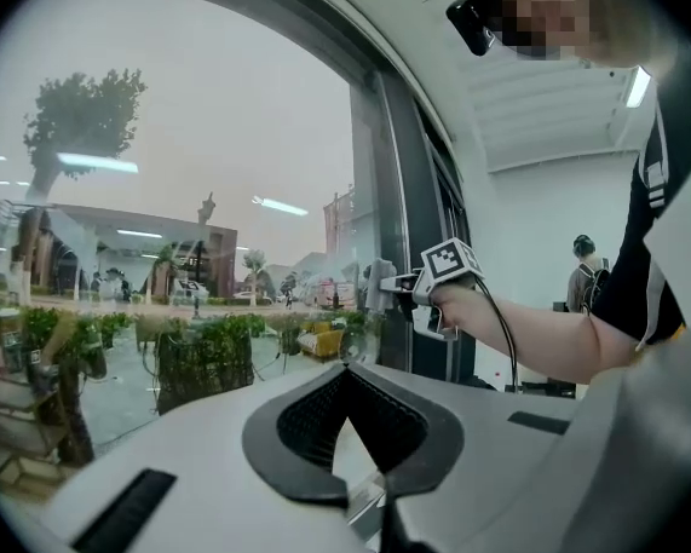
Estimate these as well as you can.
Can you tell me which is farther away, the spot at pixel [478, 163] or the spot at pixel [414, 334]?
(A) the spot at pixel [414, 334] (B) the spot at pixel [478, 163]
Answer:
(B) the spot at pixel [478, 163]
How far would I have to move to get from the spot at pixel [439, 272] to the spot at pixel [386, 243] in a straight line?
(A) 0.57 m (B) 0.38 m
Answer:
(B) 0.38 m
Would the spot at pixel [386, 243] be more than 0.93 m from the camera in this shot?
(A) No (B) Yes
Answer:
(A) No
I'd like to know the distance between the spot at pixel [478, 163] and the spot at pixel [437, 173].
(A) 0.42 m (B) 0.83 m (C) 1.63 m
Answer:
(B) 0.83 m
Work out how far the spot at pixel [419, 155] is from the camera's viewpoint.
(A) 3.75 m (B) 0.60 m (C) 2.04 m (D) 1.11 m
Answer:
(B) 0.60 m
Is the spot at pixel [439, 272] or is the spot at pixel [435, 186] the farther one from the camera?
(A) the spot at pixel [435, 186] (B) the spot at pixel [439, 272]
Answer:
(A) the spot at pixel [435, 186]
